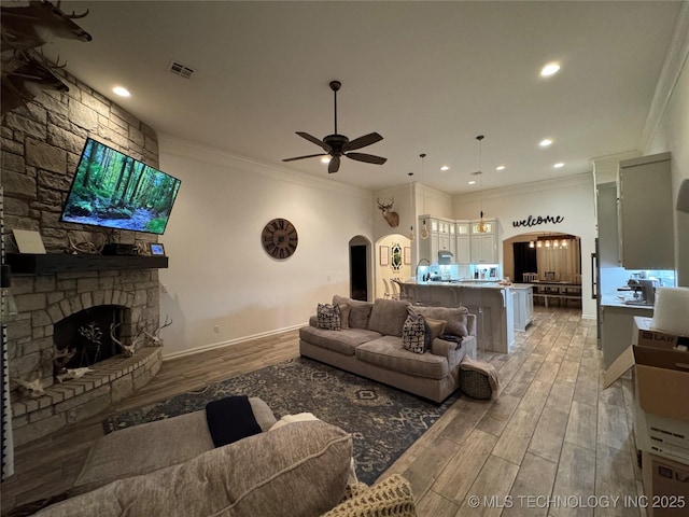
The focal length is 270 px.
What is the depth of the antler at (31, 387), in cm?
255.1
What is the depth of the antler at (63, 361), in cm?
288.9
